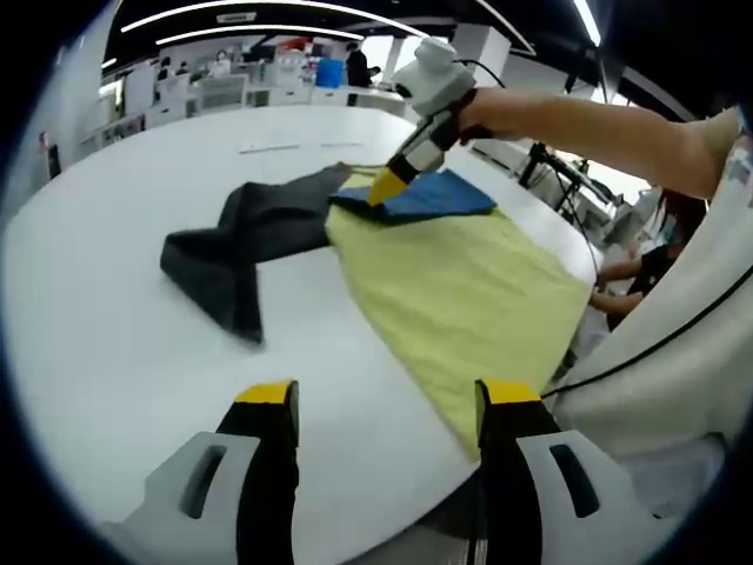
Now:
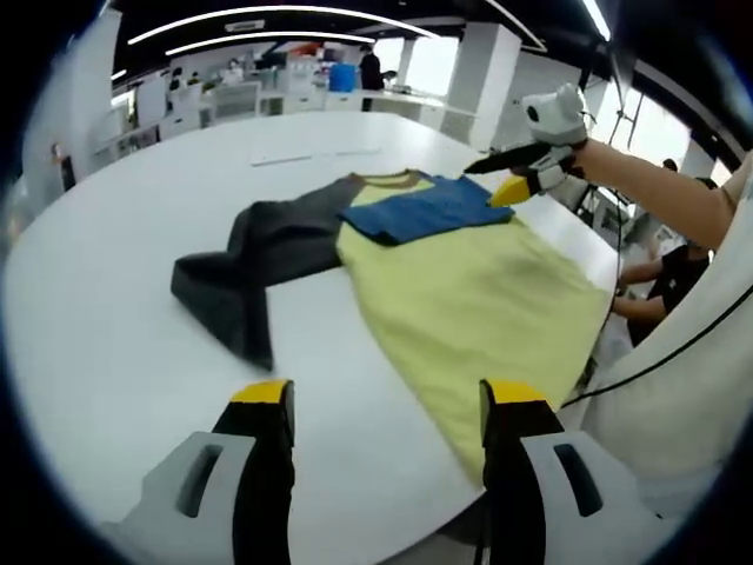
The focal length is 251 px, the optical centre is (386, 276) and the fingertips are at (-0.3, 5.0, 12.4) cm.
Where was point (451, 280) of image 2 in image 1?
[436, 264]
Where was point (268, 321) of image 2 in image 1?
[259, 297]
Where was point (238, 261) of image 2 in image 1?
[229, 237]
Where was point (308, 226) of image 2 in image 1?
[298, 208]
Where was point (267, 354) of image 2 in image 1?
[256, 327]
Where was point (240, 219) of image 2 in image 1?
[232, 198]
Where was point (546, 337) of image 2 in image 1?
[528, 322]
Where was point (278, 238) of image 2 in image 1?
[268, 218]
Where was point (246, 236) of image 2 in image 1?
[237, 214]
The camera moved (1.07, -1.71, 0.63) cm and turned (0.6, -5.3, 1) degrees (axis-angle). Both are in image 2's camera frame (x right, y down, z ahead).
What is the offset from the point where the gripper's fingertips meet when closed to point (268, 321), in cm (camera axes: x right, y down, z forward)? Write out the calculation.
Match in image 1: (259, 297)
Lens distortion: too large to triangulate
Depth ≈ 19.3 cm
Right of the camera ≈ -9.9 cm
Down from the camera ≈ 3.8 cm
Offset = (right, down, depth) − fingertips = (-9.9, 3.8, 19.3) − (-0.3, 5.0, 12.4) = (-9.6, -1.2, 6.9) cm
Between the fingers? no
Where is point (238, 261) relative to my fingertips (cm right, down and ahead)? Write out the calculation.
Match in image 1: (229, 237)
Lens distortion: too large to triangulate
Depth ≈ 19.5 cm
Right of the camera ≈ -13.2 cm
Down from the camera ≈ -1.3 cm
Offset = (right, down, depth) − fingertips = (-13.2, -1.3, 19.5) − (-0.3, 5.0, 12.4) = (-12.9, -6.3, 7.1) cm
Between the fingers? no
